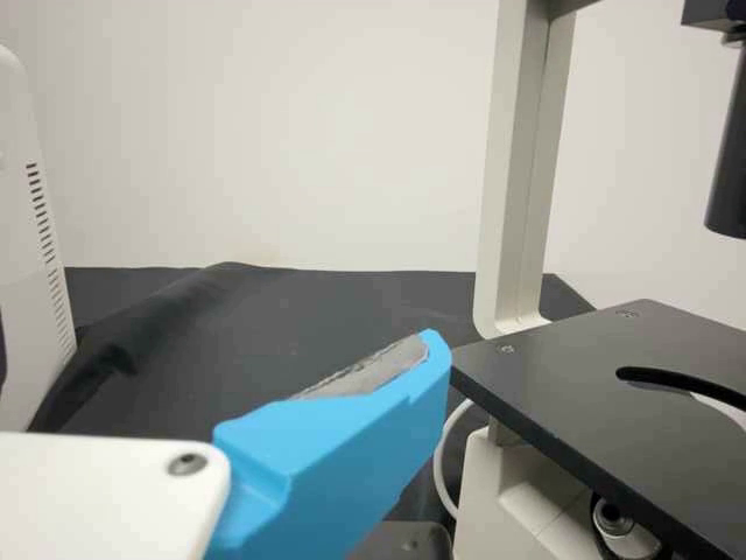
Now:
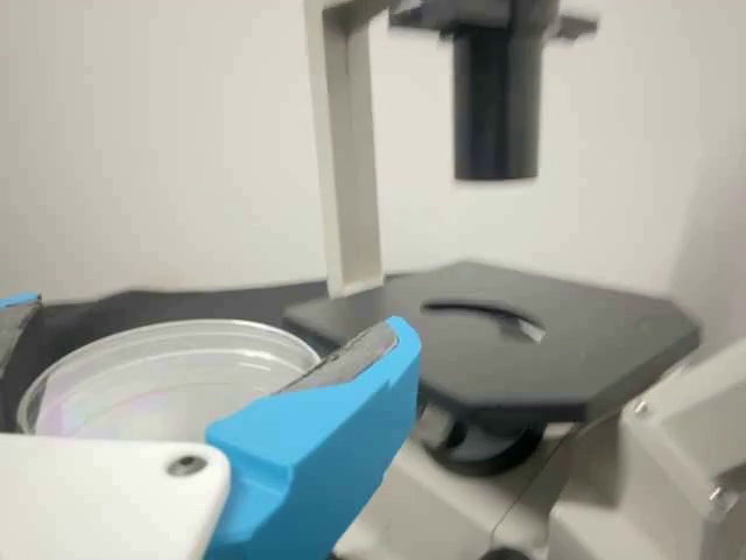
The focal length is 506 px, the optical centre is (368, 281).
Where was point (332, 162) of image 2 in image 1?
[508, 169]
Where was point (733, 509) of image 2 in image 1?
out of view
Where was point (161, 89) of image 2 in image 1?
[281, 57]
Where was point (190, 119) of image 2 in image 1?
[306, 91]
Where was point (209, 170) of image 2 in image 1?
[318, 147]
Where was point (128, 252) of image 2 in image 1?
[229, 222]
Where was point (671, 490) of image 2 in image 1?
out of view
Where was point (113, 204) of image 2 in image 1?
[220, 173]
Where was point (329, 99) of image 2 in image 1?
[518, 92]
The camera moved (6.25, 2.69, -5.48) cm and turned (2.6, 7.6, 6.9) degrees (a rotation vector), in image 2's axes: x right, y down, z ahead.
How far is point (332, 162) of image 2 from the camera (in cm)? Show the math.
Same point in image 1: (508, 169)
Lens distortion: small
With the camera's turn undone = (508, 169) rotated by (-2.6, -7.6, -6.9) degrees = (425, 184)
Parallax in x = 425 - 332 = 93 px
Pixels from centre = 425 - 368 = 57 px
Depth = (focal length * move right - pixels from centre * move ahead) / parallax = (506 * 6.25 - 57 * (-5.48)) / 93 = (3162.5 - (-312.36)) / 93 = 3474.86 / 93 = 37.4 cm
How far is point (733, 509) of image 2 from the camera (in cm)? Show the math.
Same point in image 1: out of view, so can't triangulate
Depth: about 19.3 cm
